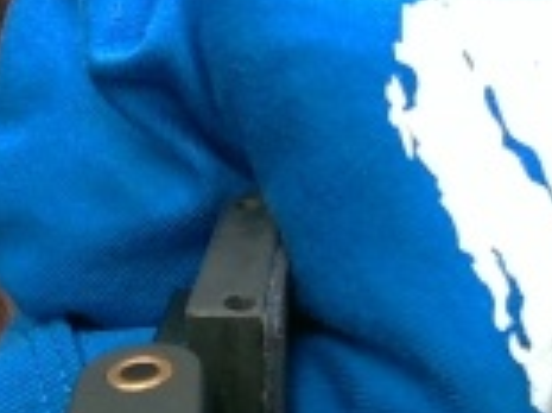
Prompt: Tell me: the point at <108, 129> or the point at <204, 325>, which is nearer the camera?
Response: the point at <204, 325>

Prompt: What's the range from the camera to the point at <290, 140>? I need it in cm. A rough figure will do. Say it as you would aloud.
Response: eight centimetres

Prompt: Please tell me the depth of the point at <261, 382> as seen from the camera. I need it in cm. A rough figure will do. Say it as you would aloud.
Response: eight centimetres

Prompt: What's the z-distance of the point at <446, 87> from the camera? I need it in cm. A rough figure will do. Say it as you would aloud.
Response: eight centimetres

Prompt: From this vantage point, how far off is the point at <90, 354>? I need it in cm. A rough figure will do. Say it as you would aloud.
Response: ten centimetres

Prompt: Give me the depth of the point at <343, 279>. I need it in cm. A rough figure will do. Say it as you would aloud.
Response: eight centimetres

